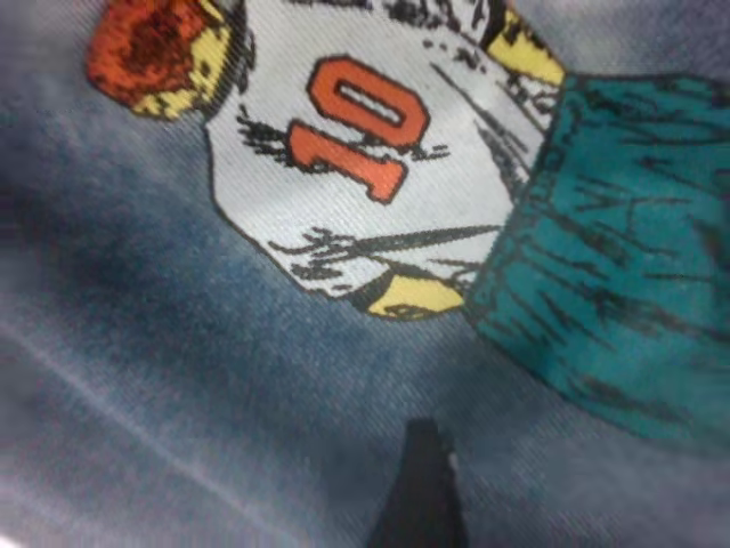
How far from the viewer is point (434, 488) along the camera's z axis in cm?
10.0

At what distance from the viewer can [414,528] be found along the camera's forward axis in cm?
9.0

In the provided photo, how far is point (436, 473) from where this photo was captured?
0.343 feet

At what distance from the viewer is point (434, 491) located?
0.326 feet

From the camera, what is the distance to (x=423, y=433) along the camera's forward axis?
0.385ft

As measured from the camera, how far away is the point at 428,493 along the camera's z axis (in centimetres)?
9.8
